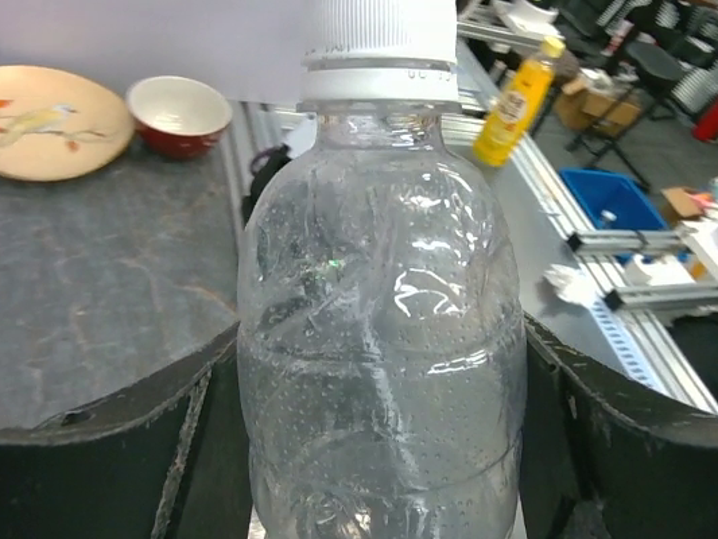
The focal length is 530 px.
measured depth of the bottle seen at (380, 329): 0.087m
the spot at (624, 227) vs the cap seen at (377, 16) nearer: the cap seen at (377, 16)
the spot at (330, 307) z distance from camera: 0.089m
